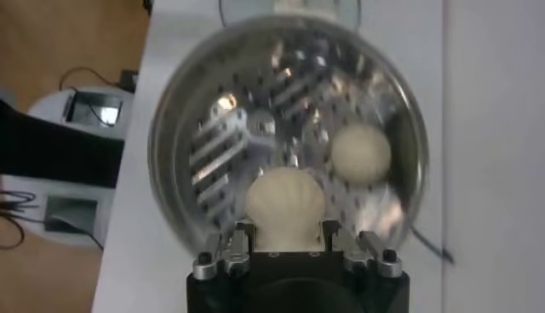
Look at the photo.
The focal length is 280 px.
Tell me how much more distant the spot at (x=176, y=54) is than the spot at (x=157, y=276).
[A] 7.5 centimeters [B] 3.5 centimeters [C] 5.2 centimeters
A
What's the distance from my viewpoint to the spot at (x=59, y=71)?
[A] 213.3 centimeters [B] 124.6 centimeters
B
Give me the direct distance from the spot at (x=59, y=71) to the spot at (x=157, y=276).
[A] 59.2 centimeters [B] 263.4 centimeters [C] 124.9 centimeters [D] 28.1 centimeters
C
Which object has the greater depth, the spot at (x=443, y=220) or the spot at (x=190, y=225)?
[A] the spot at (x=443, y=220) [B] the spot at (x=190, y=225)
A
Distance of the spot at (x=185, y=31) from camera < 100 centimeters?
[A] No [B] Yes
B
